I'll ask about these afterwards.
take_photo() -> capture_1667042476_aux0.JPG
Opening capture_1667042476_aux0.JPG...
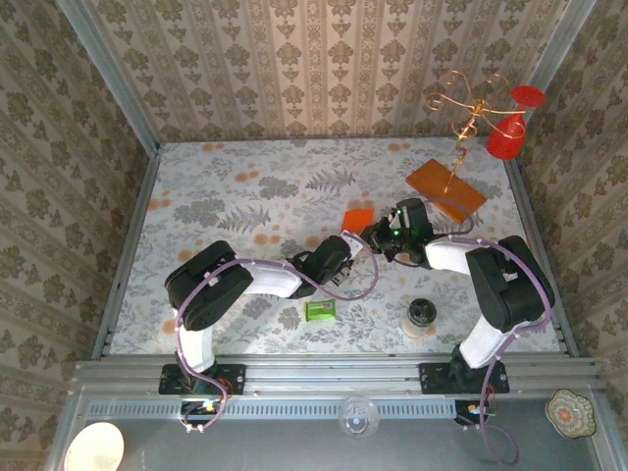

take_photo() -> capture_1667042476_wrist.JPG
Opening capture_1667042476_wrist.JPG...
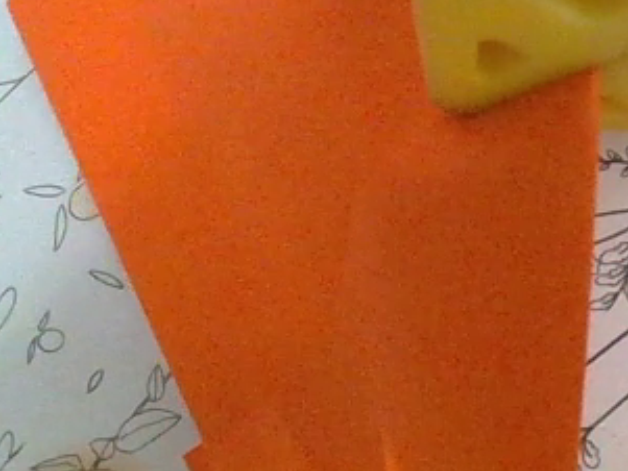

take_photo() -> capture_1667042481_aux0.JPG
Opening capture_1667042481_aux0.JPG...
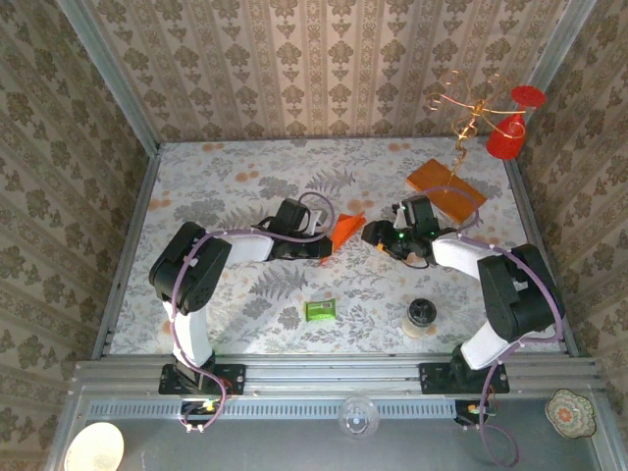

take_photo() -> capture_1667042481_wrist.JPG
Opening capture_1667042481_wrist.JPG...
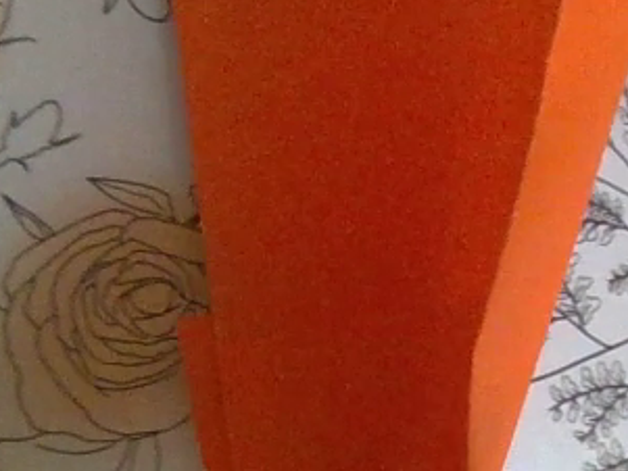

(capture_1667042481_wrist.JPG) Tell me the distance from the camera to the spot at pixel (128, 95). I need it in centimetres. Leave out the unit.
10.0
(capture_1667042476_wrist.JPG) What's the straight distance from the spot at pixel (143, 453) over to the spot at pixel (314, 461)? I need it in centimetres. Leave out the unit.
3.5
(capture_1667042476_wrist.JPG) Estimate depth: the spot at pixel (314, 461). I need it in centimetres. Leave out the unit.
11.7
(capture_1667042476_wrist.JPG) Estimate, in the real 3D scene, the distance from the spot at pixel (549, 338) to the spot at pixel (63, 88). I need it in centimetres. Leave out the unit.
13.3
